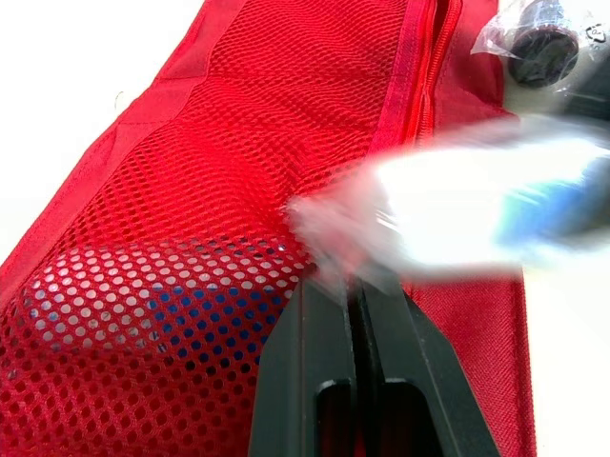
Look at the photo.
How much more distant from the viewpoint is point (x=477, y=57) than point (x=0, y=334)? ~8.3 cm.
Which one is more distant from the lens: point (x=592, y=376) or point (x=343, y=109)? Point (x=343, y=109).
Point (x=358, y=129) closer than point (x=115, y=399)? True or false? False.
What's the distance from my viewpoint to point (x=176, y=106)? ~14.6 cm.
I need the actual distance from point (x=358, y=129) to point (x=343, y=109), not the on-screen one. ~1.3 cm.
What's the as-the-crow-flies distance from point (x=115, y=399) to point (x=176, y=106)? ~10.7 cm.
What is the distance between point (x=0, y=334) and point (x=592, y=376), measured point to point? ~15.0 cm.
